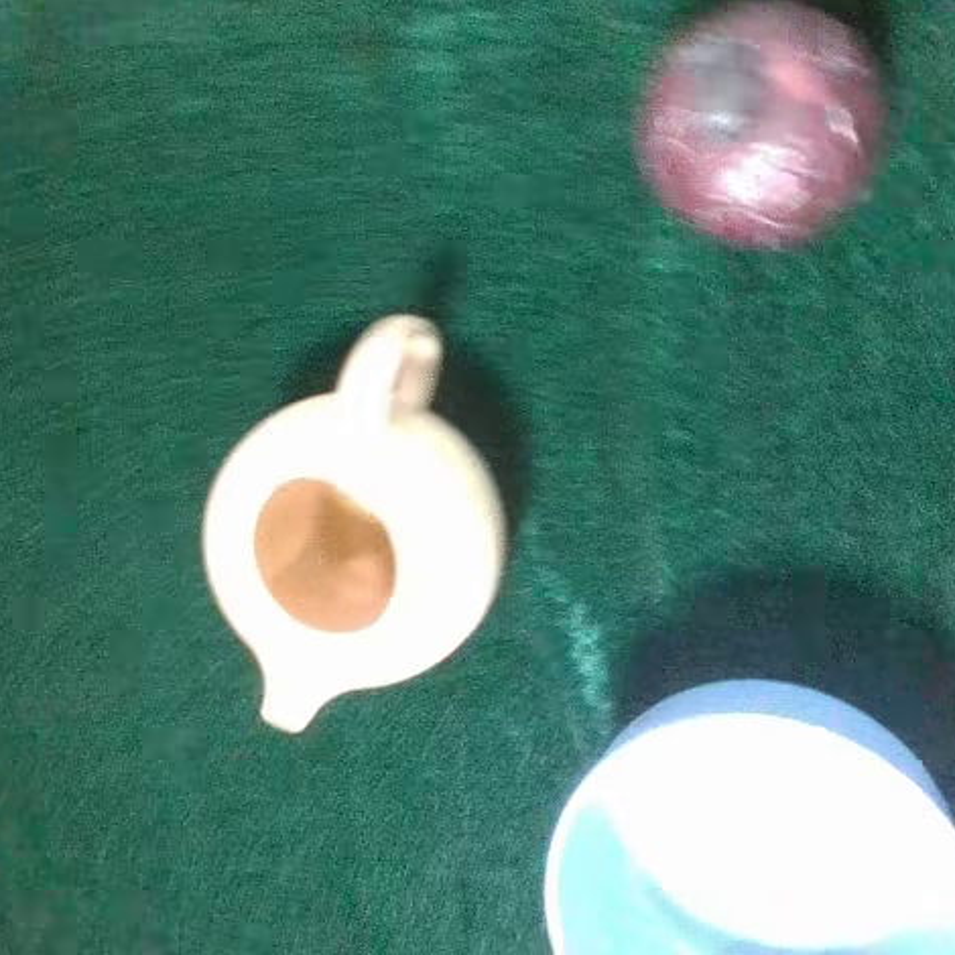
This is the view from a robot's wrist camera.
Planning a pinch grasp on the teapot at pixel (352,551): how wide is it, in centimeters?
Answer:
approximately 9.1 centimeters
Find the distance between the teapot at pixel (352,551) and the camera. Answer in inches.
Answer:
approximately 14.3 inches
